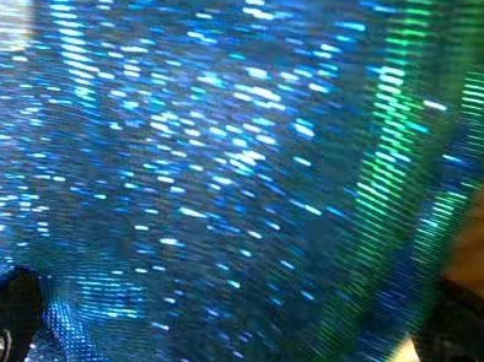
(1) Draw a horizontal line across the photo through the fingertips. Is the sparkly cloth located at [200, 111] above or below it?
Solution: above
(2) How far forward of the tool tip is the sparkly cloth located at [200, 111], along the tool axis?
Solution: 1.3 cm
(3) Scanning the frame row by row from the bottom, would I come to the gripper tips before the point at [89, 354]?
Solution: no
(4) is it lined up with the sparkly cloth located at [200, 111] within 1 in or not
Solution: no
